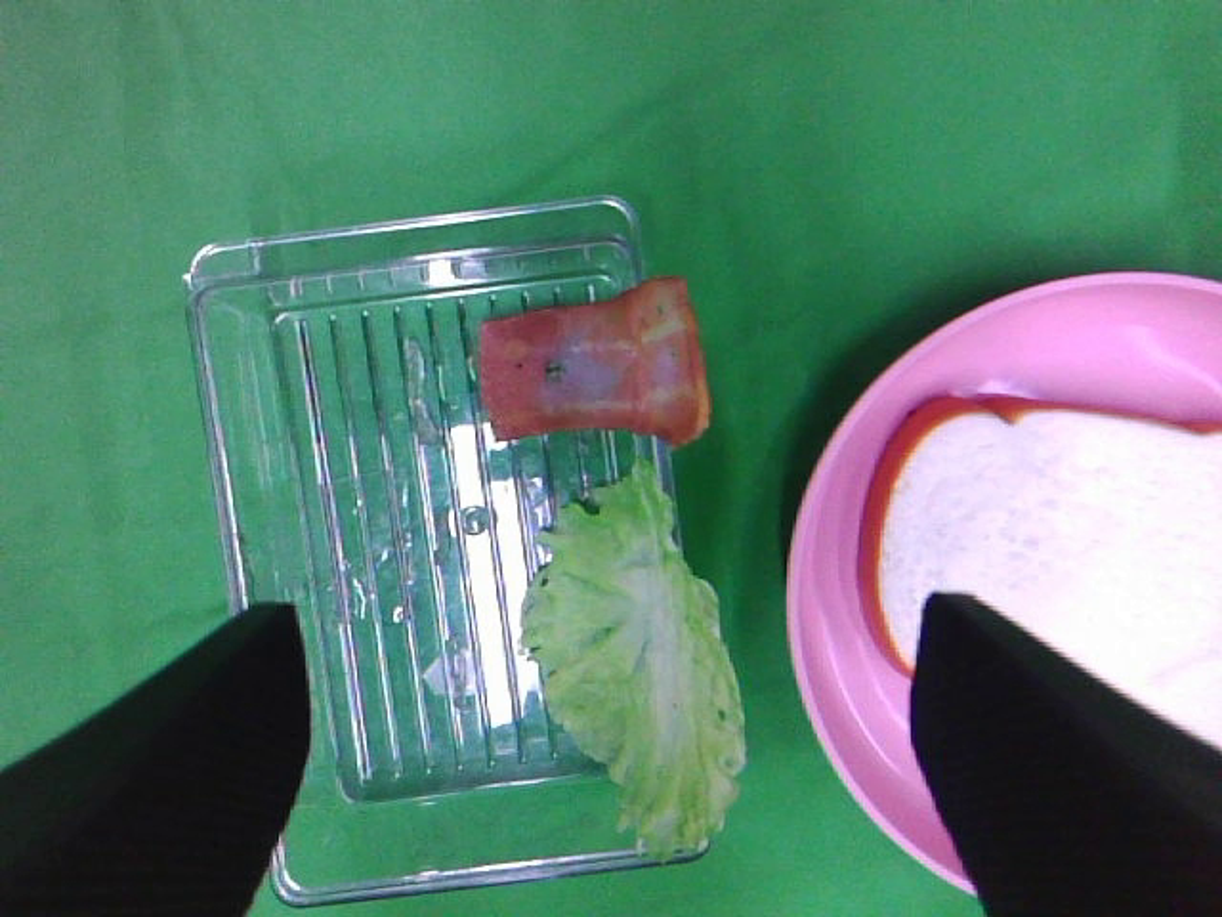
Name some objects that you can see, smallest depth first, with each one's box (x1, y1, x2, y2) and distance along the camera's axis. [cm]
1. red meat slice: [479, 277, 710, 447], 27.6 cm
2. white bread slice: [861, 397, 1222, 747], 30.0 cm
3. pink bowl: [787, 273, 1222, 892], 30.8 cm
4. green lettuce leaf: [523, 462, 745, 860], 31.2 cm
5. clear plastic tray: [185, 199, 670, 904], 32.5 cm

